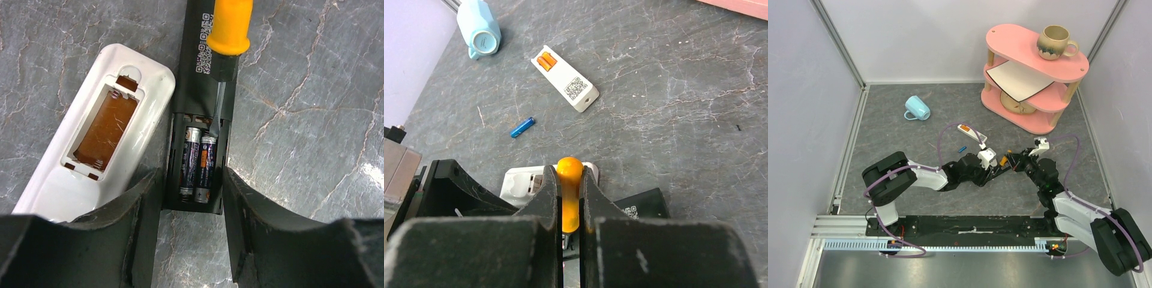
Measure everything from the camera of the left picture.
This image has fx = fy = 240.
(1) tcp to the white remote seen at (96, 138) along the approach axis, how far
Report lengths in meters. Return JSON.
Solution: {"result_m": 0.011}
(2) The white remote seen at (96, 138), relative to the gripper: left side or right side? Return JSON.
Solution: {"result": "left"}
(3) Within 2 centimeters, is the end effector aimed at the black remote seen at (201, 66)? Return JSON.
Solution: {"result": false}
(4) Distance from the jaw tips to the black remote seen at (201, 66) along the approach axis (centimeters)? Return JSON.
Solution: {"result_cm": 5.2}
